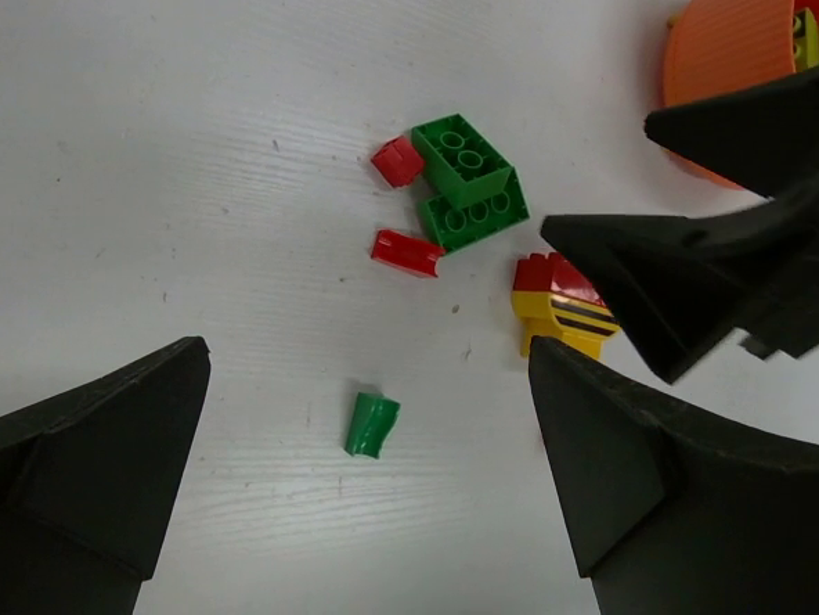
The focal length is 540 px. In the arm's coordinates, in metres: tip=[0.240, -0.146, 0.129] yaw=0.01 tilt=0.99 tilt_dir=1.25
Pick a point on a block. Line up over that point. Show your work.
Block: at (469, 172)
Going straight down, the gripper lands at: (260, 330)
Gap right in the picture ≈ 0.101 m
Gap up in the picture ≈ 0.080 m
Picture right, in the arm's axes = (cos(yaw), sin(yaw)) = (cos(0.01), sin(0.01)) = (1.000, 0.010)
Picture up, in the arm's axes = (-sin(yaw), cos(yaw)) = (-0.010, 1.000)
Move = gap right * picture right + gap up * picture up = 0.101 * (1.000, 0.010) + 0.080 * (-0.010, 1.000) = (0.100, 0.081) m
New position = tip + move = (0.240, -0.146) + (0.100, 0.081) = (0.340, -0.065) m
Distance to move = sqrt(0.100^2 + 0.081^2) = 0.129 m
Lined up before moving (within 0.02 m)? 0.129 >= 0.02, so no
